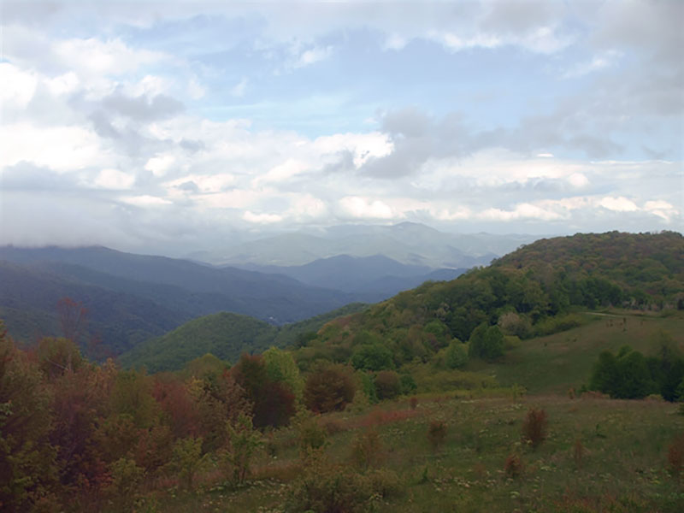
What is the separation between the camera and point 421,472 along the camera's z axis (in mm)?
10938

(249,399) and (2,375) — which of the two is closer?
(2,375)

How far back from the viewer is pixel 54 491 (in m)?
9.52

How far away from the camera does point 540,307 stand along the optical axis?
6119 centimetres

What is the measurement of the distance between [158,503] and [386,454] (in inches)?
277

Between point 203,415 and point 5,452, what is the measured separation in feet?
39.8

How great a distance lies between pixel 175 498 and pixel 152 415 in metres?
6.63

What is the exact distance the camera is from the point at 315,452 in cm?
988

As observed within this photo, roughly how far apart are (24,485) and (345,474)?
6407mm

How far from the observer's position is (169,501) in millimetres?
9938

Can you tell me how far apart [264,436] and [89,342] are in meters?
10.7

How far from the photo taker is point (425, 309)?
72062 millimetres

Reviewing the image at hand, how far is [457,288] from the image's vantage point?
7100 cm

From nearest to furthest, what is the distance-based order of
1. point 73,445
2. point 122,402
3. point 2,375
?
point 2,375 → point 73,445 → point 122,402

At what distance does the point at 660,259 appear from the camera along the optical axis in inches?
2955

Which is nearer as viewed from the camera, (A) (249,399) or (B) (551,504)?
(B) (551,504)

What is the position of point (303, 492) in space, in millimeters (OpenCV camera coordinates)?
(-739, 4493, 7828)

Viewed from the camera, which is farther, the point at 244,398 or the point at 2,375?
the point at 244,398

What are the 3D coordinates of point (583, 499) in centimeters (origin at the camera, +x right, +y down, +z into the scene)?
(460, 464, 785)

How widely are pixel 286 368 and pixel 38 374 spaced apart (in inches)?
1077

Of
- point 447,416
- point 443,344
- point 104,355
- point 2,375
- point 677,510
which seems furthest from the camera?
point 443,344

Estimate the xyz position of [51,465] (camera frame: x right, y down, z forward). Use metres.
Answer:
(-6.59, 4.74, 9.34)

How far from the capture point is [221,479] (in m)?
11.5
